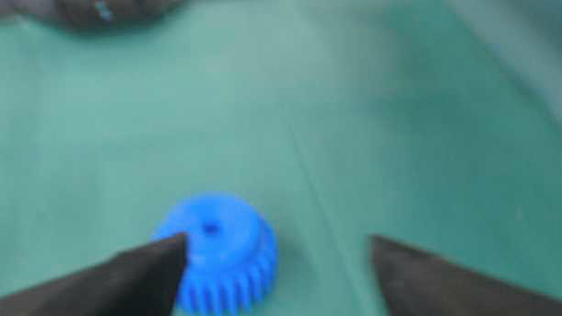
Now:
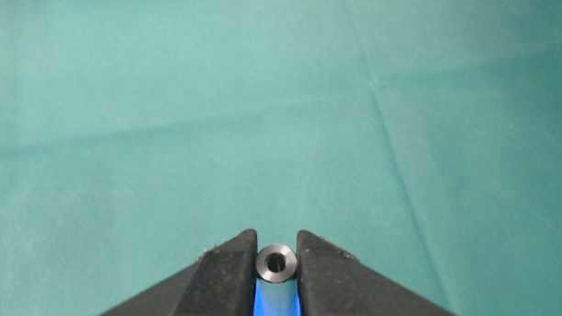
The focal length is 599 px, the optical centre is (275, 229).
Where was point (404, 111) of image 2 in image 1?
[306, 129]
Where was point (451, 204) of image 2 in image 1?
[333, 180]
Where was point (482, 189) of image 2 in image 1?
[354, 172]
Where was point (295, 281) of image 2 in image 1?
moved
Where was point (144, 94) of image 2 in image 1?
[125, 116]
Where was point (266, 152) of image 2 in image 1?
[210, 150]
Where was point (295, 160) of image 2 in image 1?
[229, 155]
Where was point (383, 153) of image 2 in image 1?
[290, 152]
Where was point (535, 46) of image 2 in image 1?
[396, 94]
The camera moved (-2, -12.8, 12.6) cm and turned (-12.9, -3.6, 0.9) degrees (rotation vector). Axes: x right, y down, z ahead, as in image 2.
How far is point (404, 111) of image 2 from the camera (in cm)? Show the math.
Match in image 1: (306, 129)
Lens distortion: small
Corrected for the turn = (306, 129) rotated by (12.9, 3.6, -0.9) degrees = (345, -19)
Parallax in y = -19 - 111 = -130 px
Pixels from centre = -19 - 229 = -248 px
Depth = (focal length × move down - pixels from centre × move ahead) / parallax = (599 × (-12.8) - (-248) × 12.6) / (-130) = (-7667.2 - (-3124.8)) / (-130) = -4542.4 / (-130) = 34.9 cm
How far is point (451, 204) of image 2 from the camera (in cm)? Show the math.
Match in image 1: (333, 180)
Lens distortion: small
Corrected for the turn = (333, 180) rotated by (12.9, 3.6, -0.9) degrees = (373, 37)
Parallax in y = 37 - 204 = -167 px
Pixels from centre = 37 - 229 = -192 px
Depth = (focal length × move down - pixels from centre × move ahead) / parallax = (599 × (-12.8) - (-192) × 12.6) / (-167) = (-7667.2 - (-2419.2)) / (-167) = -5248 / (-167) = 31.4 cm
